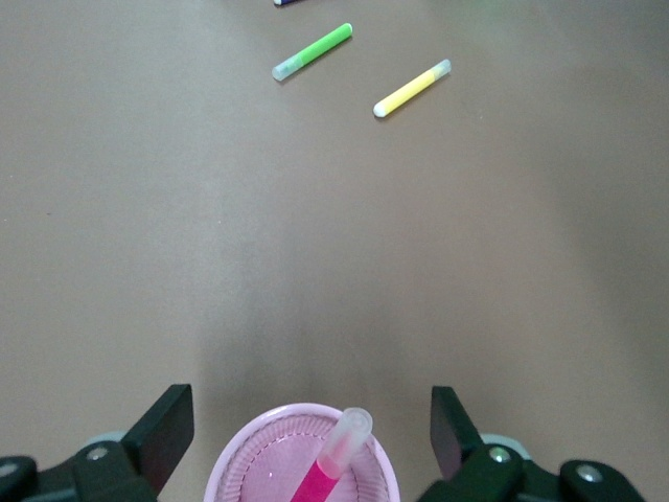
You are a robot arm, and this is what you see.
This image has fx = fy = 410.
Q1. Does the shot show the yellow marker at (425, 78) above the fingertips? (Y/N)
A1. Y

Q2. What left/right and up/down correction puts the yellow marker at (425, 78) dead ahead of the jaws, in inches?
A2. Right 4.5 inches, up 9.5 inches

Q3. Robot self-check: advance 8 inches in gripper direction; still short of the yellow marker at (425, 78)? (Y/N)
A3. Y

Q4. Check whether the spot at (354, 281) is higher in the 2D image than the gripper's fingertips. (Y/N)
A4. Y

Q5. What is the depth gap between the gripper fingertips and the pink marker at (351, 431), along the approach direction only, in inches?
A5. 0.9 inches

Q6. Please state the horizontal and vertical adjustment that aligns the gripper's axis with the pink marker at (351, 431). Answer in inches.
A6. Right 0.7 inches, down 0.9 inches

